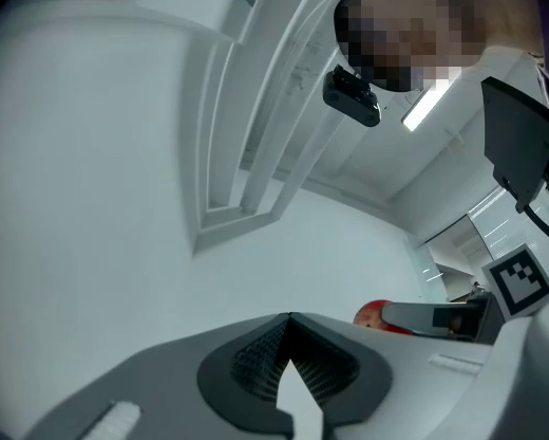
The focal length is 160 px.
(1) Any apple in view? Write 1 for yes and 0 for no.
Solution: 1
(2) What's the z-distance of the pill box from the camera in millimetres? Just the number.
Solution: Not in view
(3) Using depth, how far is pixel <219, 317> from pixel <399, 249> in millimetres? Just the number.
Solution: 2073
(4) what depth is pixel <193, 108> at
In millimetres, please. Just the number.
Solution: 396
